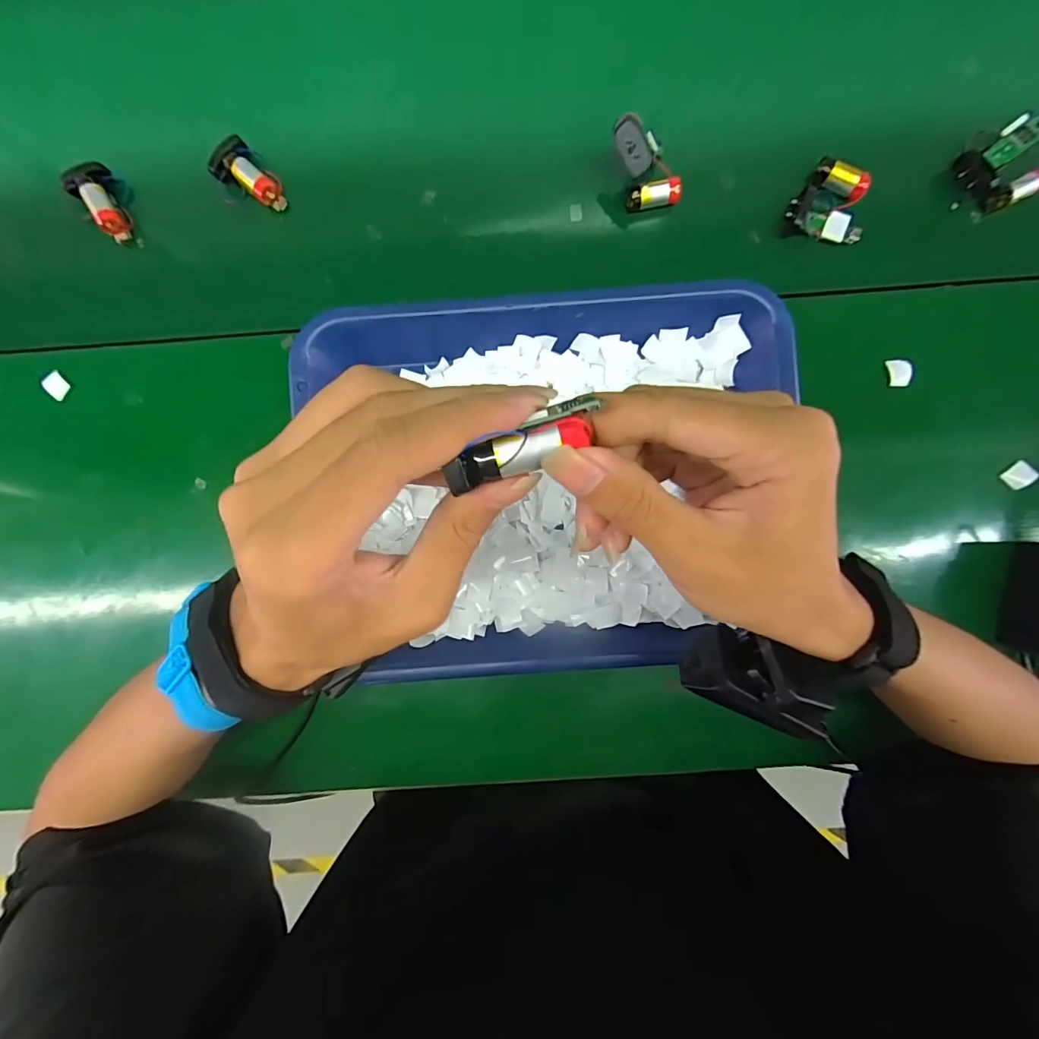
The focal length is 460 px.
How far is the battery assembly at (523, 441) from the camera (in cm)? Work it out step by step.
Edges: (444, 479), (604, 402)
Actual size ≈ 5.3 cm
Size in the image = √((604 - 444)² + (479 - 402)²) = 178 px
Depth = focal length · actual size / size in the image = 460 · 5.3 / 178 = 13.7 cm
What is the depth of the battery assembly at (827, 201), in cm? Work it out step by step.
Edges: (838, 159), (819, 242)
Actual size ≈ 6.1 cm
Size in the image = √((838 - 819)² + (242 - 159)²) = 85 px
Depth = focal length · actual size / size in the image = 460 · 6.1 / 85 = 33.0 cm
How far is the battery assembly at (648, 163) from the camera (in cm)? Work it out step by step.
Edges: (630, 113), (645, 212)
Actual size ≈ 7.0 cm
Size in the image = √((645 - 630)² + (212 - 113)²) = 100 px
Depth = focal length · actual size / size in the image = 460 · 7.0 / 100 = 32.2 cm
